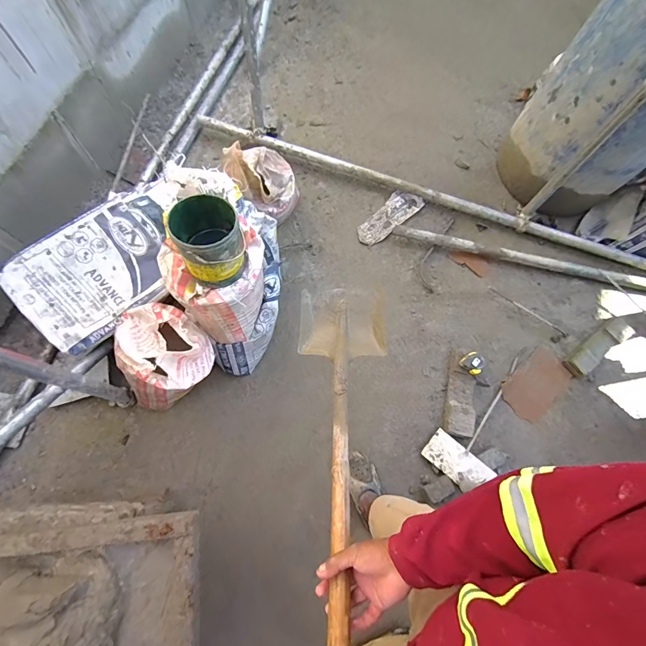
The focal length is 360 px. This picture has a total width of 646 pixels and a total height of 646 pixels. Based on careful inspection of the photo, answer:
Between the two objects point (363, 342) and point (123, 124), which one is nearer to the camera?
point (363, 342)

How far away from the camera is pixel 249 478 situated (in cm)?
132.9

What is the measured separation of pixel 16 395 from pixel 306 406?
105.8 cm

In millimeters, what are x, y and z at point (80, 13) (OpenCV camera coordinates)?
(-888, -1134, 1312)

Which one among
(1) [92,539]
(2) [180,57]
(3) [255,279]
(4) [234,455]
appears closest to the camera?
(1) [92,539]

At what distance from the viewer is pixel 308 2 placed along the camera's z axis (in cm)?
213.3

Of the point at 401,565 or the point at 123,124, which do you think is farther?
the point at 123,124

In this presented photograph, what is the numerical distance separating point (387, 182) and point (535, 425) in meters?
1.228

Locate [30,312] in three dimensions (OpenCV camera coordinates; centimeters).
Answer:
(-96.9, -3.6, 118.6)

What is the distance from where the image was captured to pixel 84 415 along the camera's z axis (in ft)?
4.298

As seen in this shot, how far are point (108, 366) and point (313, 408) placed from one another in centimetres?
79.8

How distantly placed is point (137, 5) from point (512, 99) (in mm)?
1929

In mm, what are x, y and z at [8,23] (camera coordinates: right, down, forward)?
(-960, -915, 1092)

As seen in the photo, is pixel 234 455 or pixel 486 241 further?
pixel 486 241

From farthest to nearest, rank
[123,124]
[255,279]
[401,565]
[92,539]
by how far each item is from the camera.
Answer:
[123,124] → [255,279] → [92,539] → [401,565]

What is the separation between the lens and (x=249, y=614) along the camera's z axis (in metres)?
1.180

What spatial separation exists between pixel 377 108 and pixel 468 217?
81.1cm

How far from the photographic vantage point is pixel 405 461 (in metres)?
1.369

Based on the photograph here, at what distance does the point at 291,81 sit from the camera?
192.7 centimetres

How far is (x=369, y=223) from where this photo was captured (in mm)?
1672

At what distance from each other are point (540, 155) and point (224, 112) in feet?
4.942

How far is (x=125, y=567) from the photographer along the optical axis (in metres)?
0.830

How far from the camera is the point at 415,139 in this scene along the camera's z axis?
1864 millimetres
